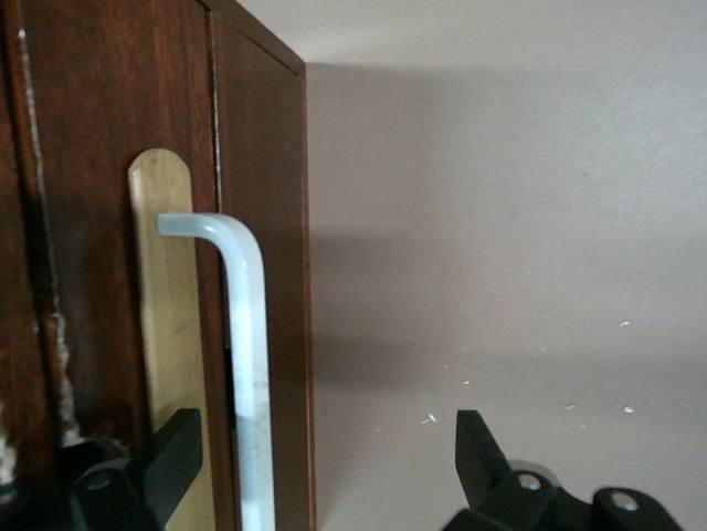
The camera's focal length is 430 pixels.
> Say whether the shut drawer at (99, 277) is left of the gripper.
yes
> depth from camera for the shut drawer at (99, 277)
approx. 12.1 centimeters
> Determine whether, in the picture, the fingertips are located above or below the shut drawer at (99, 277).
below
